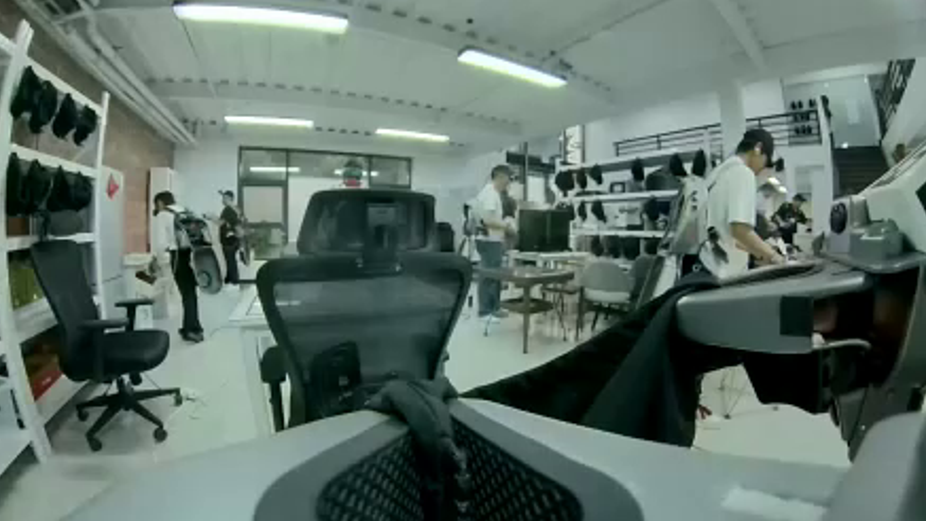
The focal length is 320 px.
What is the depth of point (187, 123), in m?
4.271
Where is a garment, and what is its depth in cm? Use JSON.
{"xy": [640, 373], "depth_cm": 15.8}
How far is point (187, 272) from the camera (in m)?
2.518
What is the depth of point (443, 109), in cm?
491.3
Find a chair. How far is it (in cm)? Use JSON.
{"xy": [361, 327], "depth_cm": 77.5}
